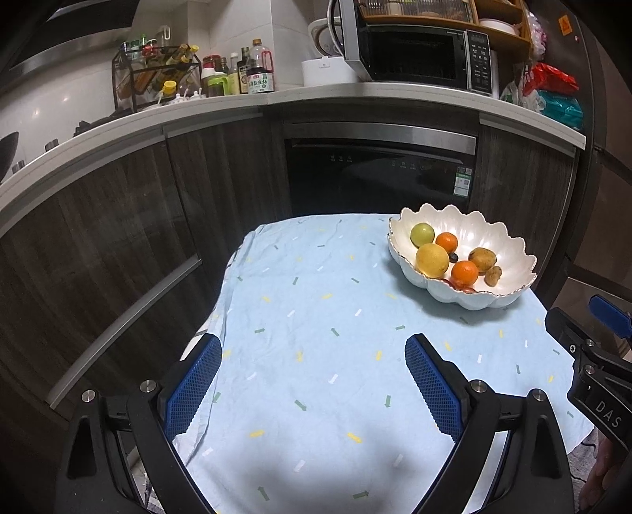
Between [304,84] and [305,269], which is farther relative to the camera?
[304,84]

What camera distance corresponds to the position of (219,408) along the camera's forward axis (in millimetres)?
226

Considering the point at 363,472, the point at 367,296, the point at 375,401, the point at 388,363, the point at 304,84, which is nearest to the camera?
the point at 363,472

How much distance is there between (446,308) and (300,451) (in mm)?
283

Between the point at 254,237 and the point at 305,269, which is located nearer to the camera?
the point at 305,269

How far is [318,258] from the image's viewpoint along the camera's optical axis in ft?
1.471

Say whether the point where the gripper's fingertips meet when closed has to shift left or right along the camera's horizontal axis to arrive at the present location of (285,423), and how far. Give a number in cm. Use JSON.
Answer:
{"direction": "left", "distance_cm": 2.8}

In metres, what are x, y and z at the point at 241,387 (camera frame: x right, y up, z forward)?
(-0.083, -0.138, 0.250)

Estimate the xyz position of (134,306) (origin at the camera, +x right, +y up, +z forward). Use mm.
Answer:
(-414, -87, 446)

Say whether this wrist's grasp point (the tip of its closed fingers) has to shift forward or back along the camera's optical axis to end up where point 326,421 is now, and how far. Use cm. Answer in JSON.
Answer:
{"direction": "forward", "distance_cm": 8.5}

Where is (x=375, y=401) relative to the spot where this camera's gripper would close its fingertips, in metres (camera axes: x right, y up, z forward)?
(0.068, -0.109, 0.098)

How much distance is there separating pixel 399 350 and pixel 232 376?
210mm

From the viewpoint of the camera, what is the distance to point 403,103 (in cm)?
49.3

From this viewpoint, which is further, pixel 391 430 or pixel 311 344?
pixel 311 344

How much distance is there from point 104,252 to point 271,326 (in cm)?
38.1

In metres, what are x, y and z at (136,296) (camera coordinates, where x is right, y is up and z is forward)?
(-0.406, -0.064, 0.448)

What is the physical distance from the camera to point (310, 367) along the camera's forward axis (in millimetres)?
271

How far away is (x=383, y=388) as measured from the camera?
9.48 inches

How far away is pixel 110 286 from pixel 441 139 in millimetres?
858

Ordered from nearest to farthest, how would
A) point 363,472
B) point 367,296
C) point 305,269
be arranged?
point 363,472 < point 367,296 < point 305,269

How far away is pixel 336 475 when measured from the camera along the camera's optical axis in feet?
0.545

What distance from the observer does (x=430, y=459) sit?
16.3 cm

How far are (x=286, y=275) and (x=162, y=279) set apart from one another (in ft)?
1.112

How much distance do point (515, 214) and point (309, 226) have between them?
58.8 centimetres

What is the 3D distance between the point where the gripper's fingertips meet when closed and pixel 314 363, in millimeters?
165

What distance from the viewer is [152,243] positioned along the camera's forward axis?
0.464m

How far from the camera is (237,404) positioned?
0.232 metres
